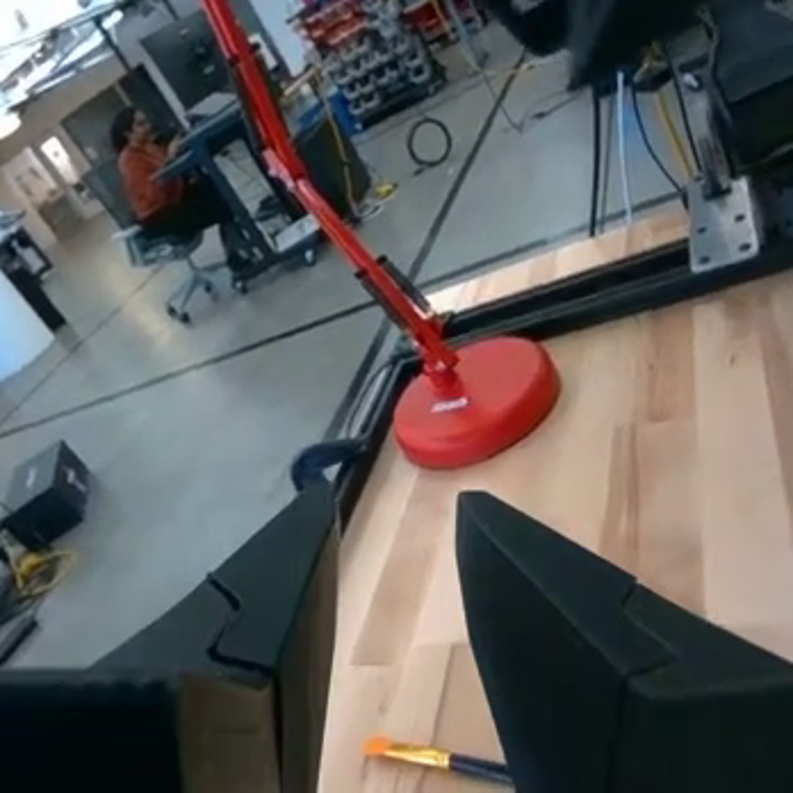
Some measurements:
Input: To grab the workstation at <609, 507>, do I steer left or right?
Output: Right
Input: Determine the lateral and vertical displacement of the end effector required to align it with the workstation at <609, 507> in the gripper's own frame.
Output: 6.6in to the right, 7.0in down
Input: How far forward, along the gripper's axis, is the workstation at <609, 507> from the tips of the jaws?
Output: Approx. 12.7in
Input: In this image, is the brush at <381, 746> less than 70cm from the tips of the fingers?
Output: Yes
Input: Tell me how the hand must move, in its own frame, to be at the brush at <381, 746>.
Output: 0.7in to the right, 10.8in down, 8.8in forward
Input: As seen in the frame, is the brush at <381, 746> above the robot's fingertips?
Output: No
